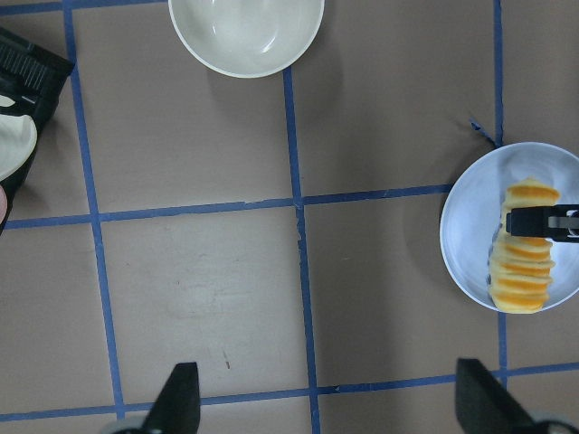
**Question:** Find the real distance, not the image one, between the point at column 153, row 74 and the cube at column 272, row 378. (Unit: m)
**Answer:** I don't see a cube.

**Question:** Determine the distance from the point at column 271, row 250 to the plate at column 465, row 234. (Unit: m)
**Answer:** 0.233 m

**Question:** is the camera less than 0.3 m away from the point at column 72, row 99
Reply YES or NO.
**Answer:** NO

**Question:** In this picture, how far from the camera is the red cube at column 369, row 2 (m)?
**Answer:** I don't see the red cube anywhere in the frame.

